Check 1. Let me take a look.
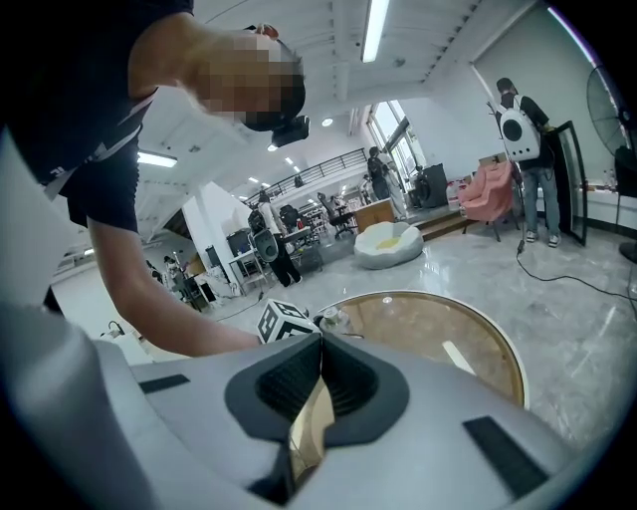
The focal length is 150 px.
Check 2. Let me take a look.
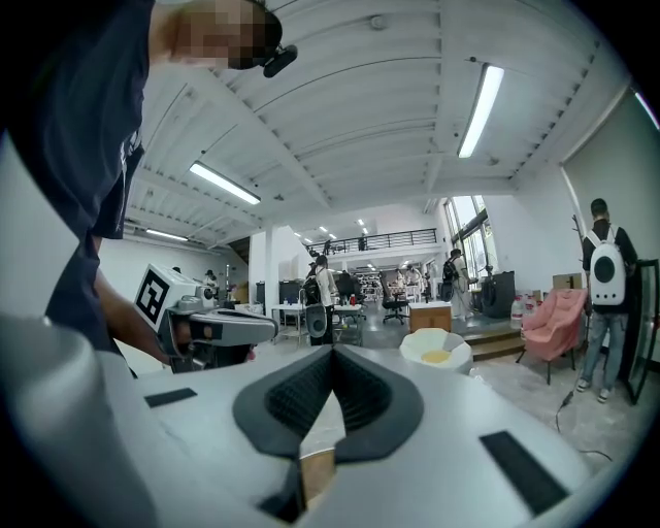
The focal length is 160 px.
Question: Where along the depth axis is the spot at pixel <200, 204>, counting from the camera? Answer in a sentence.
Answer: The spot at pixel <200, 204> sits 256 centimeters from the camera.

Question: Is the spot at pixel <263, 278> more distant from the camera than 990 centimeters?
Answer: Nope.

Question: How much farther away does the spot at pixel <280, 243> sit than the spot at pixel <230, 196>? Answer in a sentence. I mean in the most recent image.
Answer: From the viewpoint, the spot at pixel <280, 243> is farther than the spot at pixel <230, 196> by approximately 145 centimeters.

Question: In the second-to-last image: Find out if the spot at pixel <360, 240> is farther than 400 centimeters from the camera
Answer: Nope.

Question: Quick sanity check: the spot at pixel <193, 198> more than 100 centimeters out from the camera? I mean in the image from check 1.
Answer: Yep.

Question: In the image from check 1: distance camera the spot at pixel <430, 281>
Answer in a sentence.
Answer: From where the picture was taken, the spot at pixel <430, 281> is about 116 centimeters away.

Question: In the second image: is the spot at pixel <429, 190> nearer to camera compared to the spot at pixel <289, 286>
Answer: Yep.

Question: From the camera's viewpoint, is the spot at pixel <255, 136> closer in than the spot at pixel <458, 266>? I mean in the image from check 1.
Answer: Nope.

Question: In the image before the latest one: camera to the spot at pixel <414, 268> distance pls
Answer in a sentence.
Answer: The distance between the lens and the spot at pixel <414, 268> is 148 centimeters.

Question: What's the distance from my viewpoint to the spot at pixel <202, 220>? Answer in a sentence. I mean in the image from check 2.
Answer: The camera is separated from the spot at pixel <202, 220> by 338 centimeters.

